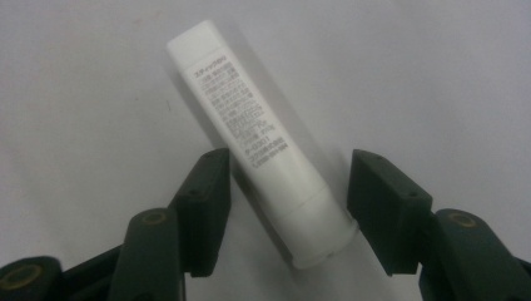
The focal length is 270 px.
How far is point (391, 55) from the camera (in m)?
0.117
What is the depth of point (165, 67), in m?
0.112
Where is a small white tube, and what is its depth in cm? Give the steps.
Location: (312, 222)
Endpoints: (195, 26), (330, 253)
Size in the image = √((330 − 195)² + (253 − 26)²) = 264 px
Real size ≈ 8.7 cm
Depth = focal length × real size / size in the image = 270 × 8.7 / 264 = 8.9 cm
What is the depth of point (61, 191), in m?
0.107
